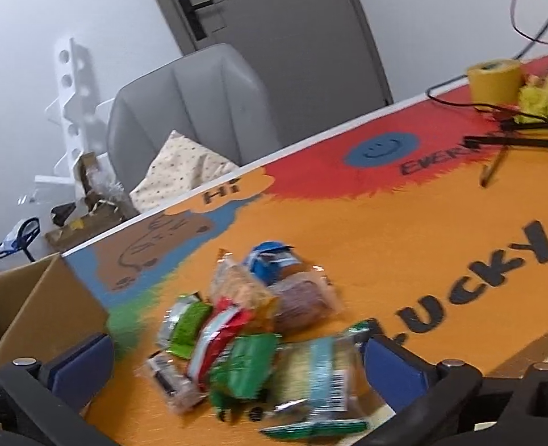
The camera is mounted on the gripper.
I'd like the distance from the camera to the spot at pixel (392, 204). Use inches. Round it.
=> It's roughly 16 in from the lens.
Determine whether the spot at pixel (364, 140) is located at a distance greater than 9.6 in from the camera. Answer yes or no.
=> Yes.
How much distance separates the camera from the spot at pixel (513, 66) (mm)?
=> Around 456 mm.
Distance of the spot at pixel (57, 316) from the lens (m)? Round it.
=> Depth: 0.29 m.
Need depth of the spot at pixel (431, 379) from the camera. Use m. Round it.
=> It's 0.09 m away.
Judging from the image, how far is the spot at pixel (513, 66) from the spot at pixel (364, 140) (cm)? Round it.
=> I get 23 cm.
